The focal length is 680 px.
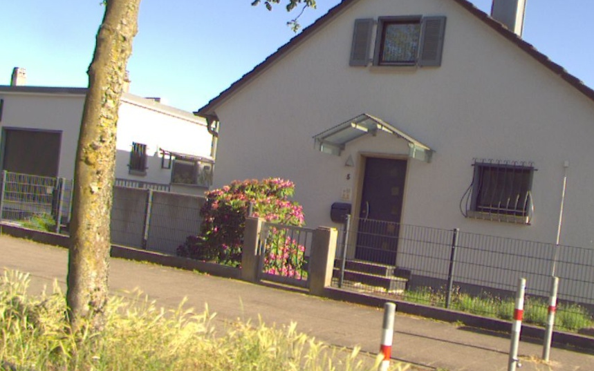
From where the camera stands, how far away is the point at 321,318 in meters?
8.79

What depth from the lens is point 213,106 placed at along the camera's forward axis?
50.7 ft

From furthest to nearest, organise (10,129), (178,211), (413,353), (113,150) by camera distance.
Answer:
(10,129)
(178,211)
(413,353)
(113,150)

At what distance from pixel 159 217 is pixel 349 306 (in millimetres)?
5329

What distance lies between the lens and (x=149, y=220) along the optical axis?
12.8m

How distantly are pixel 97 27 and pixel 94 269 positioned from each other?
5.17ft

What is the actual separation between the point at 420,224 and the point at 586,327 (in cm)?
375

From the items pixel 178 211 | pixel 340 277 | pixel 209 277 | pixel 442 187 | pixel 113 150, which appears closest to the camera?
pixel 113 150

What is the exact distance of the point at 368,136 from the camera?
526 inches

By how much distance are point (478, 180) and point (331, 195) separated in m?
3.06

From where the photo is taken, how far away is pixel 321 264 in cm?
1029

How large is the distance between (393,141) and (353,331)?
5.68 m

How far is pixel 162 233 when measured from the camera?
44.8 feet

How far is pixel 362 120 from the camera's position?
1345 cm

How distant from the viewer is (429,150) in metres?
12.5

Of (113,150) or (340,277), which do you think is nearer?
(113,150)

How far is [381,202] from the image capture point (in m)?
13.3

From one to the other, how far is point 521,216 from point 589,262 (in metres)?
1.40

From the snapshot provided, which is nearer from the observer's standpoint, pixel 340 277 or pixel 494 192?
pixel 340 277

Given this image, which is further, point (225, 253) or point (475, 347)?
point (225, 253)

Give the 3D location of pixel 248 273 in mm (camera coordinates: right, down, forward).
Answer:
(-767, 1372, 11088)

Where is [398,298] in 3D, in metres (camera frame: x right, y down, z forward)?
(1.79, 1.90, 11.73)

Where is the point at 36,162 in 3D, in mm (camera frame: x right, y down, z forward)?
(-7023, -556, 19316)
